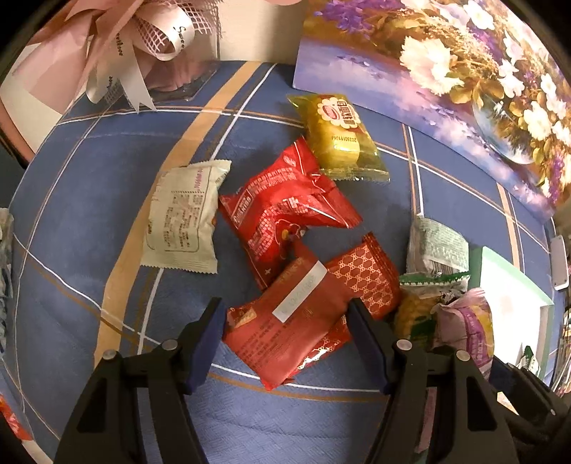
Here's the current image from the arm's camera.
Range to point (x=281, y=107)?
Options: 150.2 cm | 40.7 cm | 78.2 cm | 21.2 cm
21.2 cm
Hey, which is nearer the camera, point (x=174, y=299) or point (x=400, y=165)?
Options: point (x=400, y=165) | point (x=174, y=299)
point (x=174, y=299)
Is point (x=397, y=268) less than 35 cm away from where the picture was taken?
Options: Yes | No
Yes
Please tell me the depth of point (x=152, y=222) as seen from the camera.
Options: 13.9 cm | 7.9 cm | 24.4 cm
13.9 cm
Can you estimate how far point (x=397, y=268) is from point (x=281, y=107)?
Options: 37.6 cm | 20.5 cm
20.5 cm
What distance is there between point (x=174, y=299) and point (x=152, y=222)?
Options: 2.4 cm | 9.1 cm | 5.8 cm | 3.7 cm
5.8 cm
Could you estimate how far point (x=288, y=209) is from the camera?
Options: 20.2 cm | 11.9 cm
11.9 cm
